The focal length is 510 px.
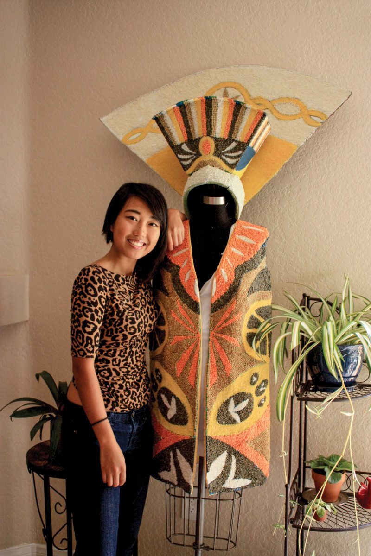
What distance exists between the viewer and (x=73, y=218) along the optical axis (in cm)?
197

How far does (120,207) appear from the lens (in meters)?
1.37

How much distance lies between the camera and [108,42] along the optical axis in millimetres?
1909

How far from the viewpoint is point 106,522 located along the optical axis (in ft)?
4.16

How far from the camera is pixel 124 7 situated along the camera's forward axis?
6.22ft

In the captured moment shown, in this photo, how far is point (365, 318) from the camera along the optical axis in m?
1.64

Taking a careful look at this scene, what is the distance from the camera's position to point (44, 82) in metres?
1.96

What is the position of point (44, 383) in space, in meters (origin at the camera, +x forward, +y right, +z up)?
(2.01, -0.55, -0.42)

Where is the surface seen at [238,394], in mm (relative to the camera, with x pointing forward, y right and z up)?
(1386, 144, -318)

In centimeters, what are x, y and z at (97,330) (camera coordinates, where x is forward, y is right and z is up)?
(123, -21, -13)

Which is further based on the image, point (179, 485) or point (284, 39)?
point (284, 39)

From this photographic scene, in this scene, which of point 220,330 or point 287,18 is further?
point 287,18

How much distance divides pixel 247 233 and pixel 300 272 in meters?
0.44

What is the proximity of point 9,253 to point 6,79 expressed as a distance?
0.65 metres

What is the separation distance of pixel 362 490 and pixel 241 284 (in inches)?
30.5

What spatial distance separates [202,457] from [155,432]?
0.16 meters

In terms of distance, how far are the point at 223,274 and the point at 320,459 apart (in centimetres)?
69

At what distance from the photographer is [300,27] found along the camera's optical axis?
1729mm

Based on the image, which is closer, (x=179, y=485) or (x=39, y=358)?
(x=179, y=485)

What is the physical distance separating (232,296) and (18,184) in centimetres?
105

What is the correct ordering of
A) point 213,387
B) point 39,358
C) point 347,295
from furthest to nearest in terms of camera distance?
point 39,358
point 347,295
point 213,387

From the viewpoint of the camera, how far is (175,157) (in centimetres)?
174

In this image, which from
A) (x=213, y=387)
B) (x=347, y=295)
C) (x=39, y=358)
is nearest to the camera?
(x=213, y=387)
